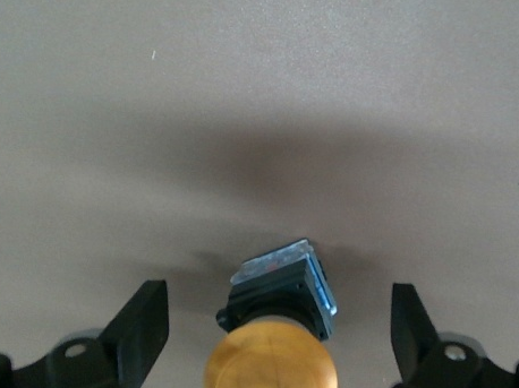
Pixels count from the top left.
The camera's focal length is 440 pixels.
Fingertips to the yellow button located at column 272, row 364, what's the distance? Answer in cm. Digits only.
Answer:
4.7
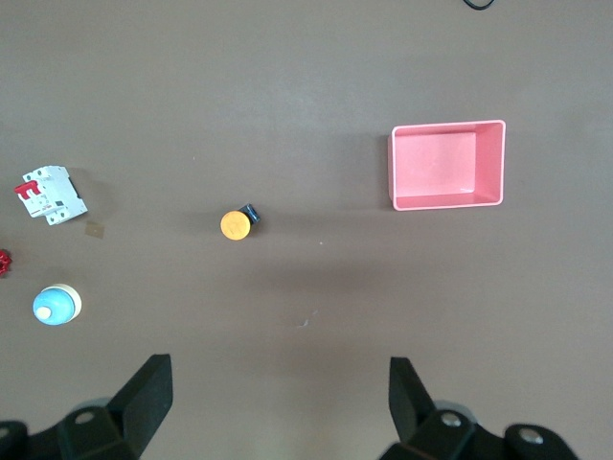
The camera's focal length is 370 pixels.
Fingertips to the yellow button, what's the distance? Answer in cm. Digits only.
Answer:
34.4
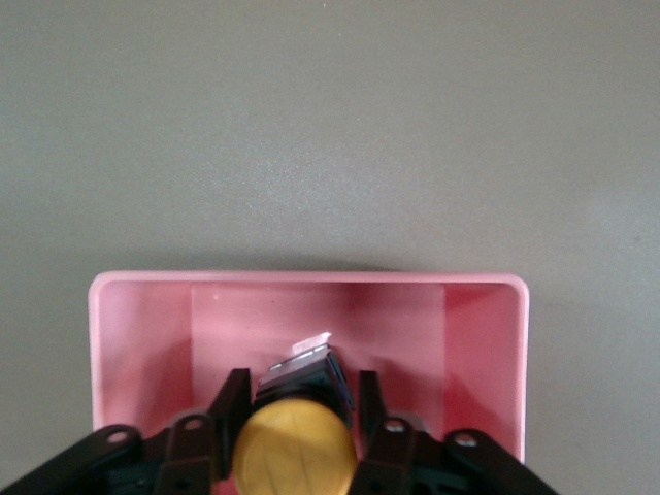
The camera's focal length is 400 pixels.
Fingertips to the pink box located at column 309, row 278, what's the distance? Answer in cm. Digits only.
Answer:
5.4
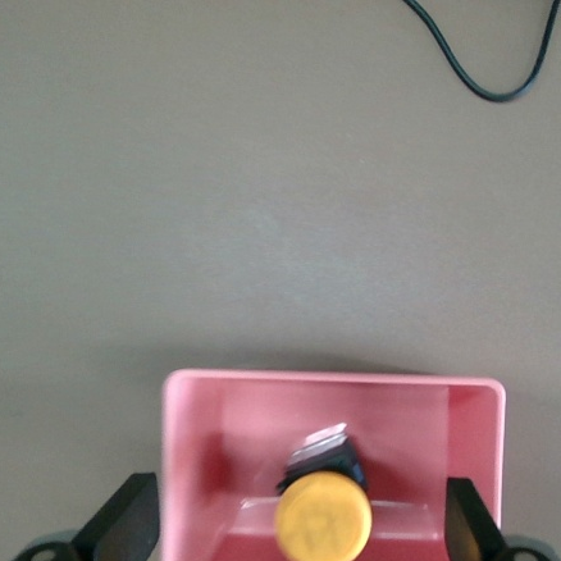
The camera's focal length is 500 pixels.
Fingertips to the yellow button located at column 324, row 519, what's the distance? Answer in cm. Digits only.
Answer:
3.9
